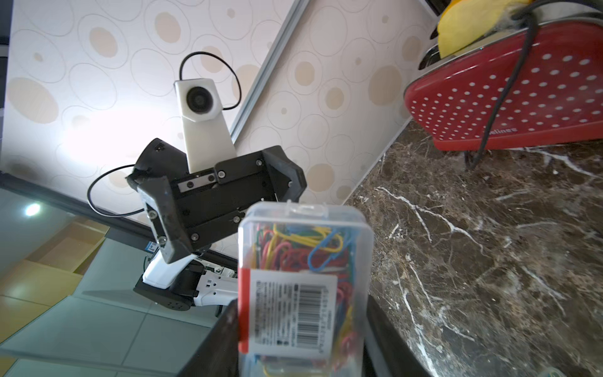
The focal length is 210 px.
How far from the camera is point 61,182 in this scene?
2.116 ft

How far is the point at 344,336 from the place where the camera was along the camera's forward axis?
0.078m

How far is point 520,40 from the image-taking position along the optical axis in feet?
0.783

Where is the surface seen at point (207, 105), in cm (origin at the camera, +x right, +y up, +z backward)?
(-8.9, 7.2, -19.9)

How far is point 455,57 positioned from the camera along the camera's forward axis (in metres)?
0.301

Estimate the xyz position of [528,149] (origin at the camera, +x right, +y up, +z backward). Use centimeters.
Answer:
(37.9, 5.9, -35.0)

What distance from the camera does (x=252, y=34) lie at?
1.765ft

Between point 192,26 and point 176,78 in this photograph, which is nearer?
point 192,26

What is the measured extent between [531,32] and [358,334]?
34.4 cm

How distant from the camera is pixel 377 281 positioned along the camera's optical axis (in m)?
0.487

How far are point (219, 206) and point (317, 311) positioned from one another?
0.164m

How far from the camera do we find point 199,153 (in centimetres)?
20.9

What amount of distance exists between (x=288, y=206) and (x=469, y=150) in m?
0.488

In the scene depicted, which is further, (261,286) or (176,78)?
(176,78)

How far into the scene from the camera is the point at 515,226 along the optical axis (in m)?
0.322

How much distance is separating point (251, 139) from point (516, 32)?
1.888 ft

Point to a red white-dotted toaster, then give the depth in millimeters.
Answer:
[545, 94], 266 millimeters

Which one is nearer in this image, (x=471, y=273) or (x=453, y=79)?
(x=453, y=79)
